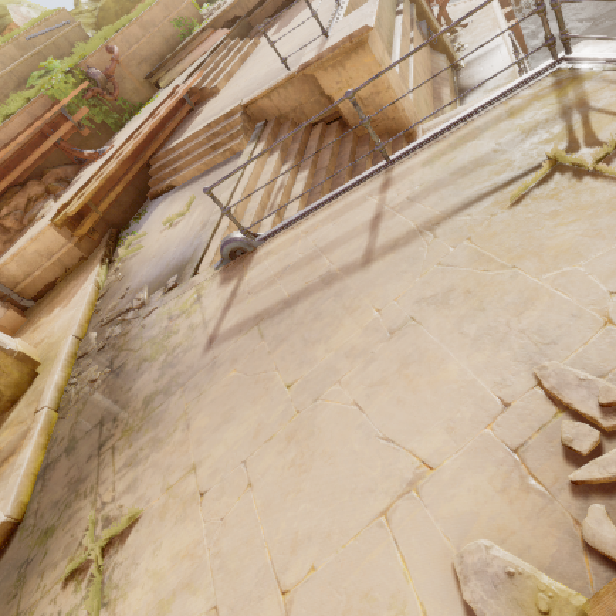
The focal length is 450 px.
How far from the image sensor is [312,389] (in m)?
3.80

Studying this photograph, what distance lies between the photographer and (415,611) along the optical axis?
7.98 feet

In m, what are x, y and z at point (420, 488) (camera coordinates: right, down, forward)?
(0.67, 1.06, 2.79)

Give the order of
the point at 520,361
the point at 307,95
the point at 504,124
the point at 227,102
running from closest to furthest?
the point at 520,361, the point at 504,124, the point at 307,95, the point at 227,102

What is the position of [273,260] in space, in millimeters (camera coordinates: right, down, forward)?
(-421, -601, 5526)

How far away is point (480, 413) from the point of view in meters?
2.85

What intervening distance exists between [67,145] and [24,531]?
10.4 metres

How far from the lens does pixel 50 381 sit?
6.56m

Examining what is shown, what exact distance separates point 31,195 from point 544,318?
1199cm

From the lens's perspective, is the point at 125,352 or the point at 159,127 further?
the point at 159,127

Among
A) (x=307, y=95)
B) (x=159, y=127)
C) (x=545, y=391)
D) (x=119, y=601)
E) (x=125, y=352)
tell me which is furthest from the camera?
(x=159, y=127)

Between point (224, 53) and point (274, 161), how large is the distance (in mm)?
6953

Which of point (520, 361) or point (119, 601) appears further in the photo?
point (119, 601)

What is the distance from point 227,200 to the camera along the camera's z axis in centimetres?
784

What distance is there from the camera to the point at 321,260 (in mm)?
4920

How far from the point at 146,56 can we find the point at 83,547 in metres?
14.7

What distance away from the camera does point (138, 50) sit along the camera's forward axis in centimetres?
1397

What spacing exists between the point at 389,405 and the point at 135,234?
8.07 metres

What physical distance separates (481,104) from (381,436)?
390 cm

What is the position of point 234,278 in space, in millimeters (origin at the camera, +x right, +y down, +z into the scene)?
(-928, -393, 5793)

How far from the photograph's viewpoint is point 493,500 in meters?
2.52

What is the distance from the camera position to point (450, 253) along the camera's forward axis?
3.85 meters

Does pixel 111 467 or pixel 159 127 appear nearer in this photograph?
pixel 111 467
